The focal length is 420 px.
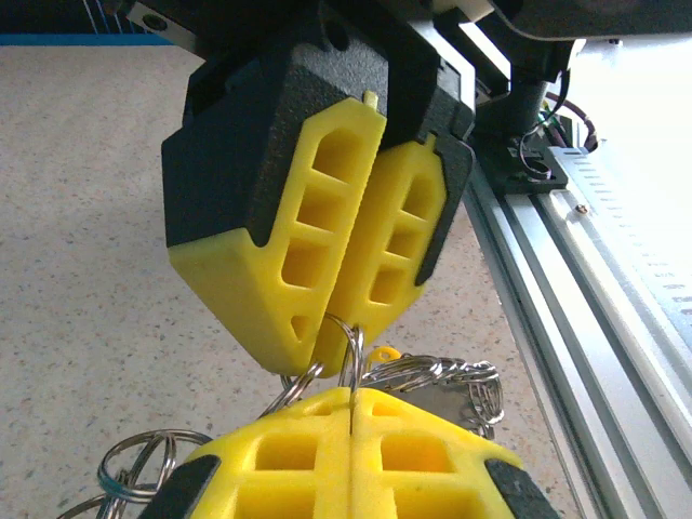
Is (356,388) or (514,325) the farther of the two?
(514,325)

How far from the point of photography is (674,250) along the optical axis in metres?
0.33

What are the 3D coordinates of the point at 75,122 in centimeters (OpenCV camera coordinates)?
(-29.0, -14.6, 44.6)

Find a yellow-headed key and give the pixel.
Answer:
[384, 356]

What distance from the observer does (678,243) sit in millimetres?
336

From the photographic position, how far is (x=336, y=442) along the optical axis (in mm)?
68

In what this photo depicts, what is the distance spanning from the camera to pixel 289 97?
0.248 ft

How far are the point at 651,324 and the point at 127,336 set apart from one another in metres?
0.35

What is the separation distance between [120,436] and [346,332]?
19.5 cm

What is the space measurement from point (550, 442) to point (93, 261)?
329 mm

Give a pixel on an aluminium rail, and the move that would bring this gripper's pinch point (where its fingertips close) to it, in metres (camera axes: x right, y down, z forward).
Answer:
[607, 271], offset (0.194, -0.024, 0.220)

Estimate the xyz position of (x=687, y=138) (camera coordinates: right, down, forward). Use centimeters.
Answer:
(36.5, -12.8, 44.6)

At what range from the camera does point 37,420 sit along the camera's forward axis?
0.763 ft

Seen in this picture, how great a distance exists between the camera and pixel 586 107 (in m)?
0.49

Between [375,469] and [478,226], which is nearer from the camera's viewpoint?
[375,469]

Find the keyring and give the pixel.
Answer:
(354, 358)

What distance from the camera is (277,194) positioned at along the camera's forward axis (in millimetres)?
79

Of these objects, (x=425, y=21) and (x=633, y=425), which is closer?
(x=425, y=21)

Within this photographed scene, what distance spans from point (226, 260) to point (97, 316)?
0.25m

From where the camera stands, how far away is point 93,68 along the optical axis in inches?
21.10
